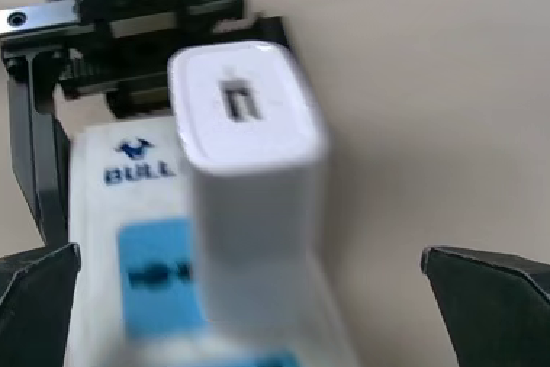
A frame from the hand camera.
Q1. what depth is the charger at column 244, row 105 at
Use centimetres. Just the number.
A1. 10.4

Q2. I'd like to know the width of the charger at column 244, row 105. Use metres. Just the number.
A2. 0.023

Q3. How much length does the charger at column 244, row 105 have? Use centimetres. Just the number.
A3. 5.7

